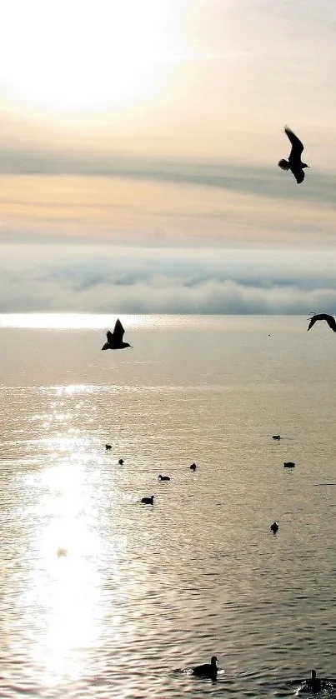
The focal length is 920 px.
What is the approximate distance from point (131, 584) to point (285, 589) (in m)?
9.40

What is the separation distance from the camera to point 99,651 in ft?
158

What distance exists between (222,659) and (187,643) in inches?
101

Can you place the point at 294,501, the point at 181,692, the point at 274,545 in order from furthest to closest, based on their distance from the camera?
the point at 294,501 → the point at 274,545 → the point at 181,692

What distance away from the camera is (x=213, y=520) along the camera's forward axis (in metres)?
71.6

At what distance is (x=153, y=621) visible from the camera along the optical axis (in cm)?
5091

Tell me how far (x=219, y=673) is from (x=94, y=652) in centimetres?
727

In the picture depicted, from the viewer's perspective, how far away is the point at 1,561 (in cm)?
6031

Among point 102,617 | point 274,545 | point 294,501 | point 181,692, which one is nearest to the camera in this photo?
point 181,692

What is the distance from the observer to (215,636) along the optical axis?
1921 inches

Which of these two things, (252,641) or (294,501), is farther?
(294,501)

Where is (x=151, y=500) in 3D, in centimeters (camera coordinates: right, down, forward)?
(-140, 1263, 7719)

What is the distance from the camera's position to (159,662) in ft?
150

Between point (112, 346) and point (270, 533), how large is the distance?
30351 millimetres

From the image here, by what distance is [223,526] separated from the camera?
69812mm

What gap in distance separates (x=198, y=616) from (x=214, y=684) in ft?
27.1

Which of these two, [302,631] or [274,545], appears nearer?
[302,631]

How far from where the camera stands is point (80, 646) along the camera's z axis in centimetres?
4903

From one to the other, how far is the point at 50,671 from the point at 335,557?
22.8 m

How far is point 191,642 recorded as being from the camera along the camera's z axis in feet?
157

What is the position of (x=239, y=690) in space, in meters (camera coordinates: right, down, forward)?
(3.31, 15.76, 42.62)

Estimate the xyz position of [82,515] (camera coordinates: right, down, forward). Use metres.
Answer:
(-6.94, 13.55, 75.31)
